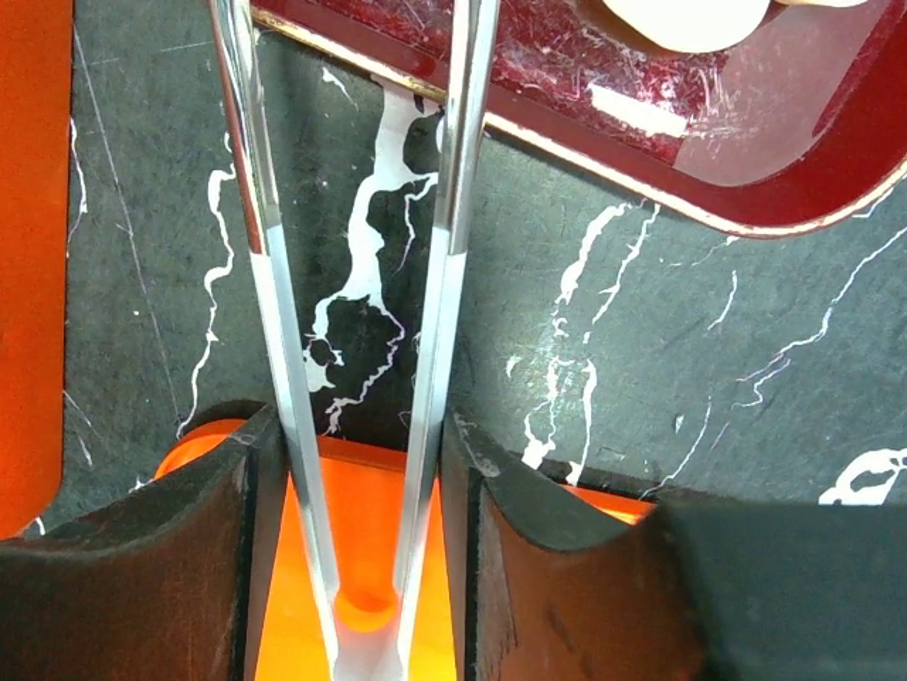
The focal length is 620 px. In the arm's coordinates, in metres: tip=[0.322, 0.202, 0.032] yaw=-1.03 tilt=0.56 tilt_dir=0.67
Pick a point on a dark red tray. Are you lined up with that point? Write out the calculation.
Dark red tray: pixel (770, 131)
Spot straight below the gripper: (369, 390)
Offset right in the image ≈ 0.090 m
Offset up in the image ≈ 0.067 m
Image right, in the arm's axes = (cos(yaw), sin(yaw)) = (cos(-1.03), sin(-1.03)) = (0.515, -0.857)
Image up, in the arm's axes = (-sin(yaw), cos(yaw)) = (0.857, 0.515)
Move = offset right * image right + offset up * image up = 0.090 * (0.515, -0.857) + 0.067 * (0.857, 0.515) = (0.104, -0.043) m
New position = tip + move = (0.322, 0.202) + (0.104, -0.043) = (0.426, 0.159) m
Length of the move = sqrt(0.104^2 + (-0.043)^2) = 0.113 m
Lined up (within 0.02 m)? 0.113 >= 0.02, so no
